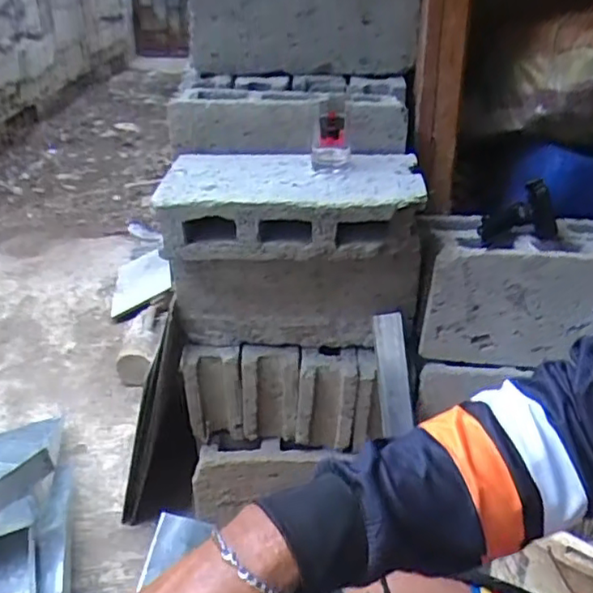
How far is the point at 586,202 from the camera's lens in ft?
3.71

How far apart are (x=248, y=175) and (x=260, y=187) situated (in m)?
0.05

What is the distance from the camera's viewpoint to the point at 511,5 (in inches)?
44.48

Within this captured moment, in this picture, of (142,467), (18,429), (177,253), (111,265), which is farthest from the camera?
(111,265)

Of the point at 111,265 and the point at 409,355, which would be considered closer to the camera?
the point at 409,355

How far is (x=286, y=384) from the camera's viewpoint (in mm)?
1106

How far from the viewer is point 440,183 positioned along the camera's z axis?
3.693ft

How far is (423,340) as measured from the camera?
101.6 cm

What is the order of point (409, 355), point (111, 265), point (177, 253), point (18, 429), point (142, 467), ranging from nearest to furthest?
point (177, 253) < point (409, 355) < point (142, 467) < point (18, 429) < point (111, 265)

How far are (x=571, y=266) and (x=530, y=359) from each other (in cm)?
17.6

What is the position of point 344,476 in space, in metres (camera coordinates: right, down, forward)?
(0.027, 0.100, 0.346)

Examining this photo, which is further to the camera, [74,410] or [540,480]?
[74,410]

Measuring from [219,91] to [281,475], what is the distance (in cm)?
71.6

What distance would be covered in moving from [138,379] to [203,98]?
2.706 ft

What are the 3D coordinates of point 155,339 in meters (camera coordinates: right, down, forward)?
(-0.390, 0.117, 1.719)

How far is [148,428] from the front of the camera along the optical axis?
120.2 centimetres

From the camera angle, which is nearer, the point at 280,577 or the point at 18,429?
the point at 280,577

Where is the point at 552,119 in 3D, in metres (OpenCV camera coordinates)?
(0.445, -0.307, 1.081)

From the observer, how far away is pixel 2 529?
3.389ft

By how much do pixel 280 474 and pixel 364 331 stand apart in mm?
316

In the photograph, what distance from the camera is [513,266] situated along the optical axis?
0.97 metres

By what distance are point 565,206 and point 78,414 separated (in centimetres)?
120.2

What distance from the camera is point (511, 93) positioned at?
1.22 m
